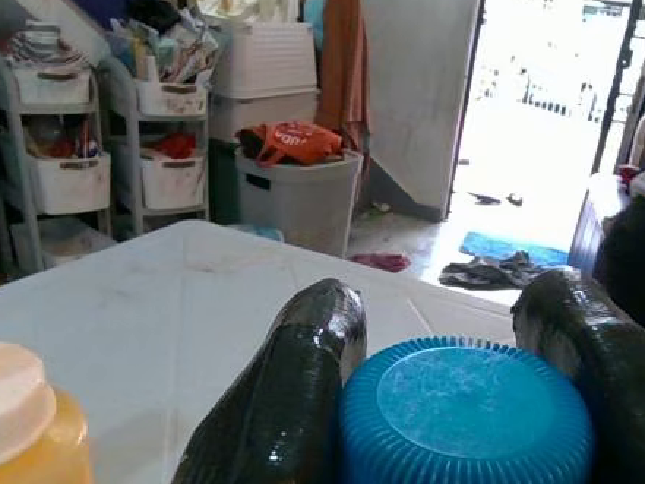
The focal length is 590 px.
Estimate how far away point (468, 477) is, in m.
0.059
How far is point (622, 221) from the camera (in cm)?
101.5
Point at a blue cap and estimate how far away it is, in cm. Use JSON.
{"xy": [462, 462], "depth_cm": 6.0}
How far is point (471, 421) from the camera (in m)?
0.066
